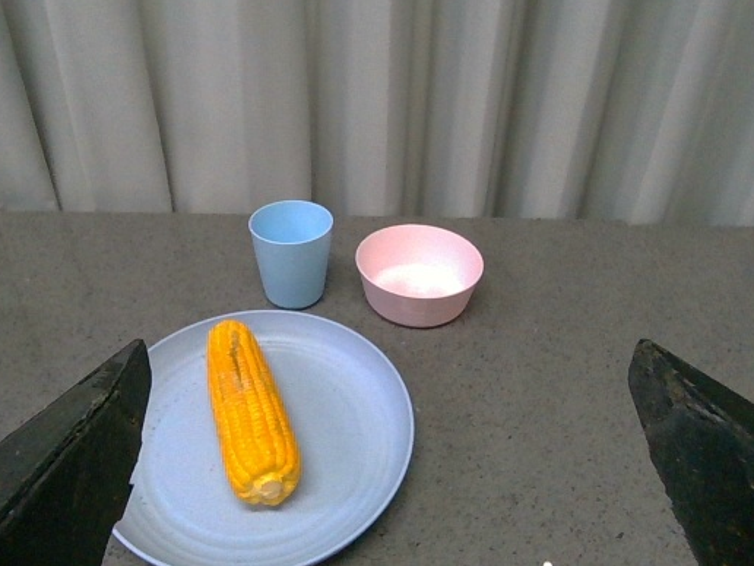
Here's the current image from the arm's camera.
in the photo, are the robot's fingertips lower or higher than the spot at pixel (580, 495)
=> In the photo, the robot's fingertips appear higher than the spot at pixel (580, 495).
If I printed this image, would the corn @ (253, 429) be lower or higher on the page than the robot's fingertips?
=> In the image, the corn @ (253, 429) appears lower than the robot's fingertips.
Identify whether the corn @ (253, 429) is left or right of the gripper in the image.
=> Left.
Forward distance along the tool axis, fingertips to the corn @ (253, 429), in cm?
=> 18.0 cm ahead.
